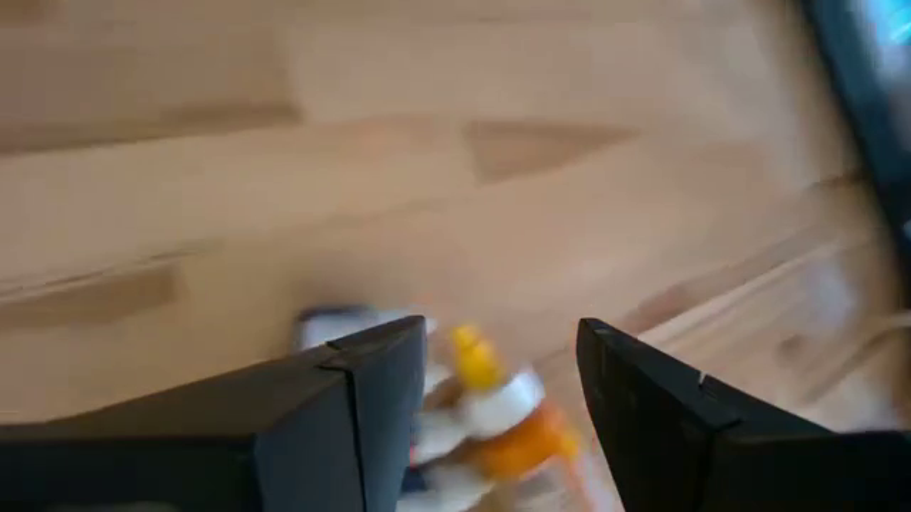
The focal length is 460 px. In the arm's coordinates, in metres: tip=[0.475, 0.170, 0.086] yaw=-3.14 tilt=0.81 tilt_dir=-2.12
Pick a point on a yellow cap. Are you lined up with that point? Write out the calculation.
Yellow cap: at (477, 361)
Spot straight below the gripper: (379, 363)
Offset right in the image ≈ 0.033 m
Offset up in the image ≈ 0.001 m
Image right, in the arm's axes = (cos(yaw), sin(yaw)) = (cos(-3.14), sin(-3.14)) = (-1.000, -0.002)
Image up, in the arm's axes = (-sin(yaw), cos(yaw)) = (0.002, -1.000)
Move = offset right × image right + offset up × image up = 0.033 × (-1.000, -0.002) + 0.001 × (0.002, -1.000) = (-0.033, -0.001) m
Goal = tip + move = (0.475, 0.170) + (-0.033, -0.001) = (0.442, 0.169) m
Distance to move = √((-0.033)² + (-0.001)²) = 0.033 m
Lined up (within 0.02 m)? 0.033 ≥ 0.02, so no
